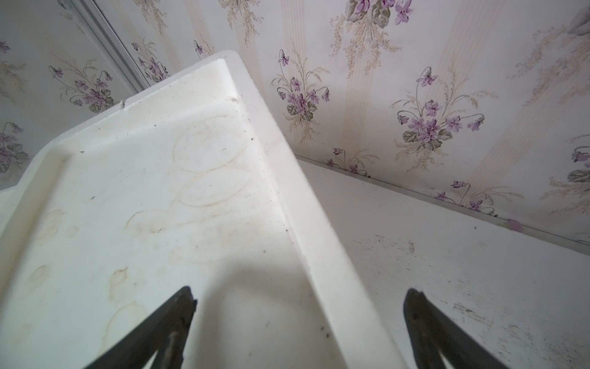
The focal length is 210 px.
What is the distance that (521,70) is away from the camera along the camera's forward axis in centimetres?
24.4

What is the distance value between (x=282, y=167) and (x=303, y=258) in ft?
0.15

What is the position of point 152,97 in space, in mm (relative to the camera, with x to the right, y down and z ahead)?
(-125, -70, 179)

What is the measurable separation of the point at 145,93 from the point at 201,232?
14.2 cm

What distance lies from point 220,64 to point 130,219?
13.0cm

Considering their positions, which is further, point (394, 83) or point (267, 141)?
point (394, 83)

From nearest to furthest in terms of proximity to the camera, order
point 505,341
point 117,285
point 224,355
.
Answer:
1. point 224,355
2. point 117,285
3. point 505,341

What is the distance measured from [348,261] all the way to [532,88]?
341mm

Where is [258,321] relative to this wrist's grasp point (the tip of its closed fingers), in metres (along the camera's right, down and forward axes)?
(-0.018, 0.009, 0.000)

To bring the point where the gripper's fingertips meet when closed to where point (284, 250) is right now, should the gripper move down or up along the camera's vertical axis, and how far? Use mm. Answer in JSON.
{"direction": "up", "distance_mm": 18}

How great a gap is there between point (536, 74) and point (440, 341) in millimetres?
332

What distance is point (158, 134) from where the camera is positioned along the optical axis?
17.8 cm

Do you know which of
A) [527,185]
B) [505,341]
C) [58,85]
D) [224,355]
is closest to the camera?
[224,355]

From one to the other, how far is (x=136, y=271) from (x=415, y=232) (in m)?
0.36

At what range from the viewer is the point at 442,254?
1.027 ft

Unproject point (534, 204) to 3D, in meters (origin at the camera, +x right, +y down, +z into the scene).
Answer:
(0.389, 0.033, 0.337)

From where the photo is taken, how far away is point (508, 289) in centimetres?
27.9

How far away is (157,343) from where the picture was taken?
73 mm

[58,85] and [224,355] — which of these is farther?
[58,85]

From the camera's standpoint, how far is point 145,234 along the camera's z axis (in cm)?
12.8

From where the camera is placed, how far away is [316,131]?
45.2cm

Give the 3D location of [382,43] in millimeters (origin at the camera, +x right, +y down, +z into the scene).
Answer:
(119, -182, 289)

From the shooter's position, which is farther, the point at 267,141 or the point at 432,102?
the point at 432,102

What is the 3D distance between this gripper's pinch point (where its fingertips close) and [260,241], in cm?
3.3

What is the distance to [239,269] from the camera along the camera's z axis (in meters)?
0.11

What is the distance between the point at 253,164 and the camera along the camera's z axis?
137 mm

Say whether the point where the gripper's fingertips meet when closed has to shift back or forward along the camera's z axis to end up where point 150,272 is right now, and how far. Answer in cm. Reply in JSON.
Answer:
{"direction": "forward", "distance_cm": 2.0}
